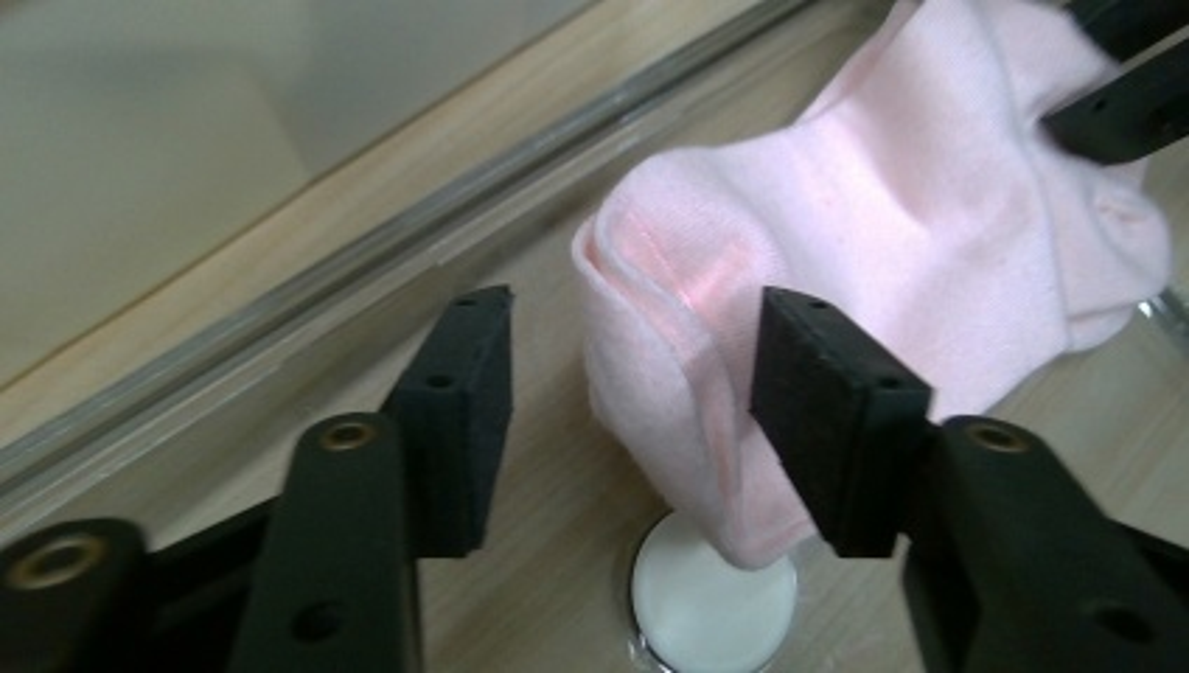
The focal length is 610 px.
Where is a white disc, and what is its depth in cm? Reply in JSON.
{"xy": [710, 609], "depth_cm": 12.6}
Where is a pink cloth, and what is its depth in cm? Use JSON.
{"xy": [909, 208], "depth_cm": 13.3}
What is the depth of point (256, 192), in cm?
12.0
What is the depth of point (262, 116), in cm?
10.2
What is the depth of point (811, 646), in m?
0.132
